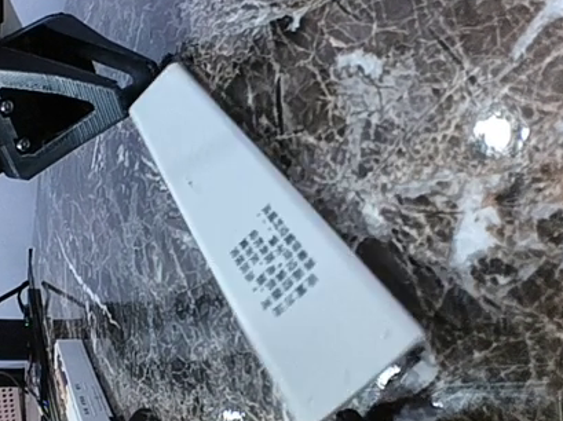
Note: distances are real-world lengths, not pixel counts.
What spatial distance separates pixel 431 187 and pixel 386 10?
0.134 feet

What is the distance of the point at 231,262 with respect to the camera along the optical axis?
12.4cm

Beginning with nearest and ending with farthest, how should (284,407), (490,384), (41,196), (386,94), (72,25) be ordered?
(490,384), (386,94), (284,407), (72,25), (41,196)

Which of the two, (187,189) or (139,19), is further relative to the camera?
(139,19)

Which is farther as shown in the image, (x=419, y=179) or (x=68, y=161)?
(x=68, y=161)

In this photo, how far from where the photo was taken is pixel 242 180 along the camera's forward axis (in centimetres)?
13.1

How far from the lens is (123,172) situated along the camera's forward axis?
0.253 m

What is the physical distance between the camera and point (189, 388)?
0.168 metres

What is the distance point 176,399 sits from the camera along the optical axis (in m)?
0.177

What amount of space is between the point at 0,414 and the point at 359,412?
1.088 m

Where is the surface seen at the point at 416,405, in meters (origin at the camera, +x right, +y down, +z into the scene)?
(0.027, 0.038, 0.084)

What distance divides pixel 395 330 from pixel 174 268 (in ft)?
0.392

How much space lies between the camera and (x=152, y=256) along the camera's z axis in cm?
20.6

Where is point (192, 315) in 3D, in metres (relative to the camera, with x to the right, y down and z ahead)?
(-0.033, 0.039, 0.169)

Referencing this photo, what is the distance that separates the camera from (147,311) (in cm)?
20.9

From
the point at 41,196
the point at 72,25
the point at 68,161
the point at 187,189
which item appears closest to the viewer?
the point at 187,189

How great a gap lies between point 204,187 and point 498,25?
9.6 centimetres

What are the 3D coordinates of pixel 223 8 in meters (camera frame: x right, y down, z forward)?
(-0.020, -0.073, 0.160)

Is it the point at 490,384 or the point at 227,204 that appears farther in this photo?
the point at 227,204

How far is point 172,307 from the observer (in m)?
0.184

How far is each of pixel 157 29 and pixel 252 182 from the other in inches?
5.37

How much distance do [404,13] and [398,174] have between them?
0.034 m

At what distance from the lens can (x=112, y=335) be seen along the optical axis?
0.856 feet
